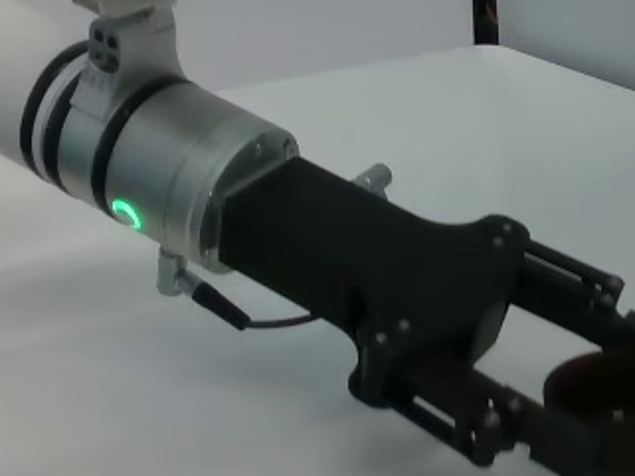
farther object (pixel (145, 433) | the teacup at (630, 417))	pixel (145, 433)
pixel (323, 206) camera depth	394 millimeters
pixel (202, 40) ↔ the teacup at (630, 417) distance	618 millimeters
